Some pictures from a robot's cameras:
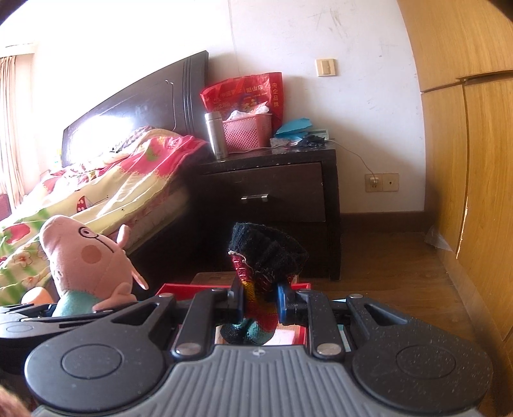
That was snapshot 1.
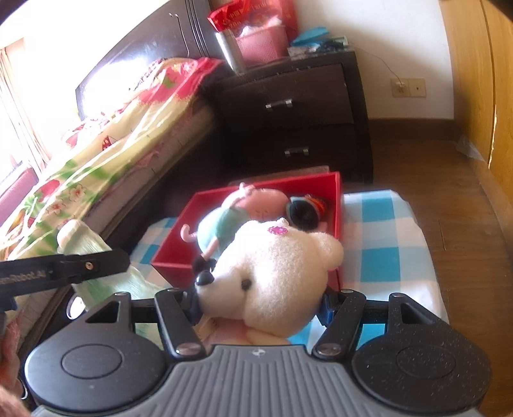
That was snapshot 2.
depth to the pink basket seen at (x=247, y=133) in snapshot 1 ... 90 centimeters.
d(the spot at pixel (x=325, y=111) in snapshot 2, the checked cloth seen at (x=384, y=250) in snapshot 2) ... 53 centimeters.
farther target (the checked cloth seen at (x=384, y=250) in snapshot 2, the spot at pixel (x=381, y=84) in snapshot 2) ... The spot at pixel (x=381, y=84) in snapshot 2.
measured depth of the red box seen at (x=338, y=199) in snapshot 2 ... 31 centimeters.
